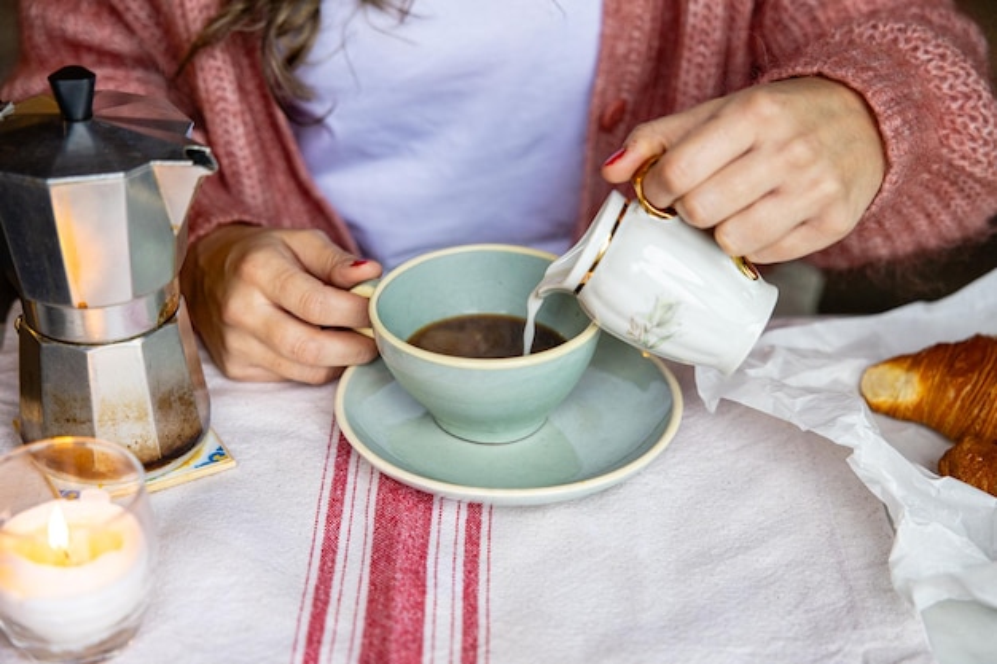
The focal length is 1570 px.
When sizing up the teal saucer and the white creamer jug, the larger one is the teal saucer.
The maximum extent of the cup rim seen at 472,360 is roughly 10 cm.
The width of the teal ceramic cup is 10 cm.
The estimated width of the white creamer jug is 6 cm.
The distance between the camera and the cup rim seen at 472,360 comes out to 69 cm.
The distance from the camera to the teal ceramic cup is 69 cm.
